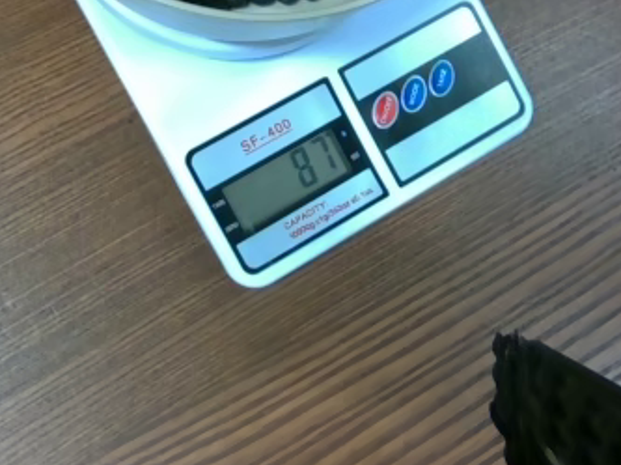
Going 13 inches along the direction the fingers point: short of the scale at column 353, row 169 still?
no

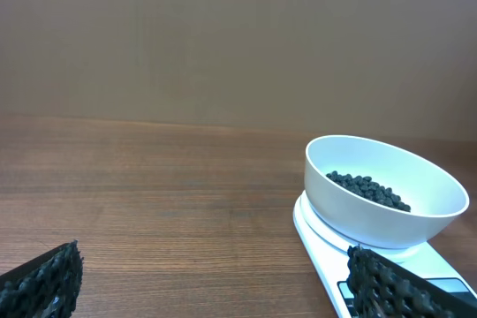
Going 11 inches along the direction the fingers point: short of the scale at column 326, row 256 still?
no

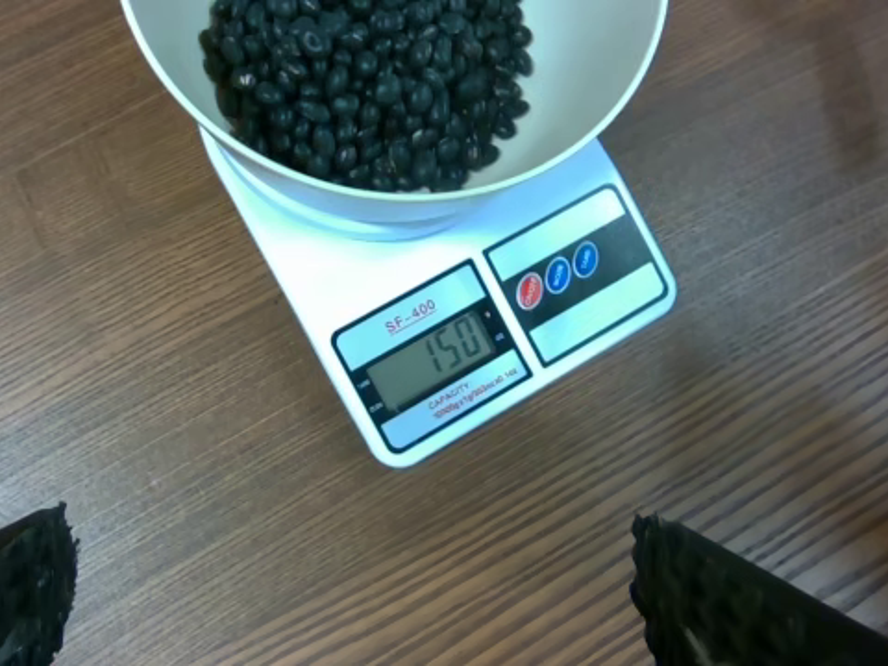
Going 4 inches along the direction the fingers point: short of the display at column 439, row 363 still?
yes

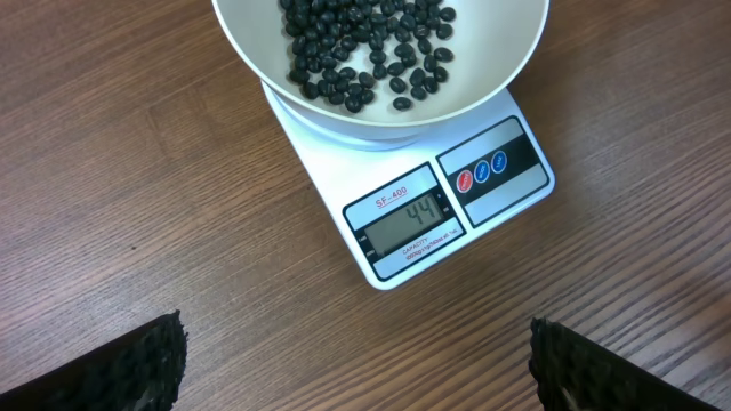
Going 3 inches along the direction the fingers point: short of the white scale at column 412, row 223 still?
yes

